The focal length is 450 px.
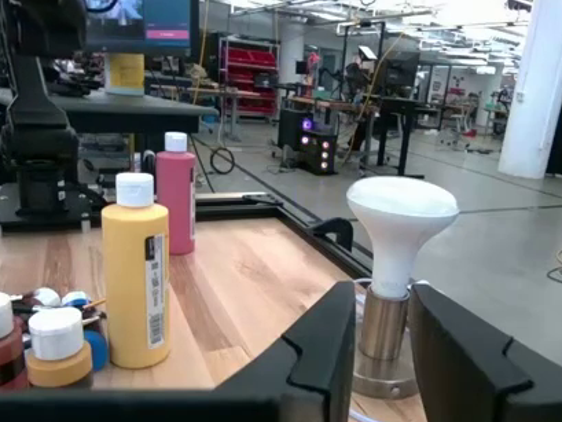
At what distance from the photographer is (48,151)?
26.33 inches

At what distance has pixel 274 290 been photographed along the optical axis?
55.1 cm

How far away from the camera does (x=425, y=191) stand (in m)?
0.353

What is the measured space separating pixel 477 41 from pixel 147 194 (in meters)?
6.610

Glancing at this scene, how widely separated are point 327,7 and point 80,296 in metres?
6.159

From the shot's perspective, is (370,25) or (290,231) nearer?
(290,231)

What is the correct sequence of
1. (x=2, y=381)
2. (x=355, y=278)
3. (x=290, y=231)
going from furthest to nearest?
(x=290, y=231) > (x=355, y=278) > (x=2, y=381)

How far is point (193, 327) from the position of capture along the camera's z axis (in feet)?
1.507

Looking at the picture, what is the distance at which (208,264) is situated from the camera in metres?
0.612

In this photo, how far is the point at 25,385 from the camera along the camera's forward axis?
303 millimetres

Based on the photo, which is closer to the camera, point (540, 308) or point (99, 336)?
point (99, 336)

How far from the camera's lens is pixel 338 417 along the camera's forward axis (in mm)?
70

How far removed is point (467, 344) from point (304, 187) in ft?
15.466

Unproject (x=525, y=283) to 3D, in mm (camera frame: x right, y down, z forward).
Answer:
(1617, 482, 2747)

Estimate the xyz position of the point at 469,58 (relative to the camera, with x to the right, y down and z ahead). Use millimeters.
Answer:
(2621, -2128, 5963)

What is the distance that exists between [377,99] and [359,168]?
1.091m

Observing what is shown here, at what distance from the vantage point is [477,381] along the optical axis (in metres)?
0.063

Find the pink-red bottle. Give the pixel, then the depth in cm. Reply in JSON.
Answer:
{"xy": [176, 193], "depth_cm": 61.3}
